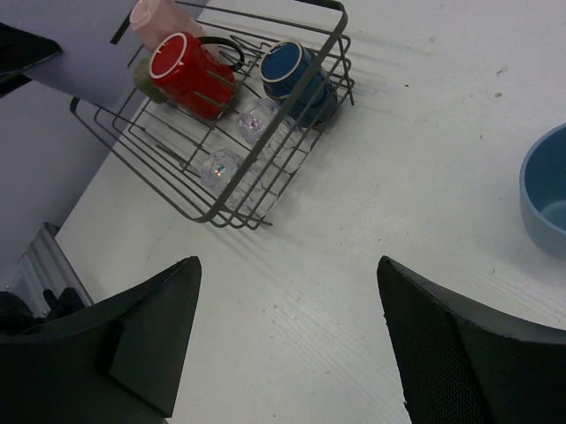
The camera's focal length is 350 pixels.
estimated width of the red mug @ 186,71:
11.2 centimeters
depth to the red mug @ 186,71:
43.5 centimeters
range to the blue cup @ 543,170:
23.9 centimeters
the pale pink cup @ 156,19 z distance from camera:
46.0 centimeters
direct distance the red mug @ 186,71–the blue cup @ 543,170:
39.4 centimeters
